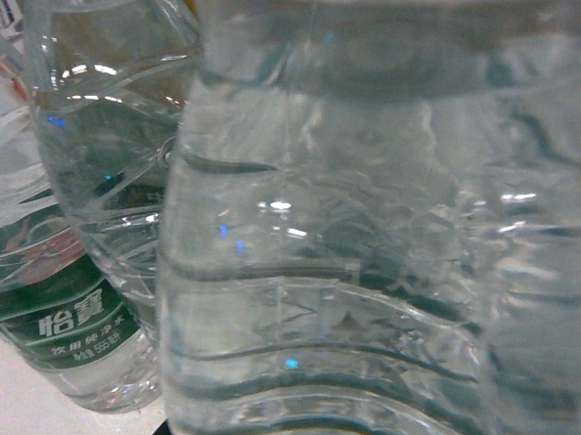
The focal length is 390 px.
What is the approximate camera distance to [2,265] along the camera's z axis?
0.427ft

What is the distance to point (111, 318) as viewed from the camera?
16.6 centimetres

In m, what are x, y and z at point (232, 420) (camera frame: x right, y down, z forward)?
(-0.012, 0.044, 0.083)

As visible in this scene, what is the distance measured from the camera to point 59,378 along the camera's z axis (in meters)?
0.178

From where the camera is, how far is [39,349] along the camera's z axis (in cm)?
15.8

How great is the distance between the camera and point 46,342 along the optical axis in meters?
0.156

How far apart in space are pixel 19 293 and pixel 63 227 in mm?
33

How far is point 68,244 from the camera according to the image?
136 millimetres

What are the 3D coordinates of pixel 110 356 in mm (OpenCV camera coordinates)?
(-82, 63, 178)

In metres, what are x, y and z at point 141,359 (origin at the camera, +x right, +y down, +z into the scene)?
(-0.073, 0.070, 0.191)

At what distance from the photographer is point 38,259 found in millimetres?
133

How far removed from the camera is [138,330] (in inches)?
7.15

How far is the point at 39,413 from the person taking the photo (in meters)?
0.220
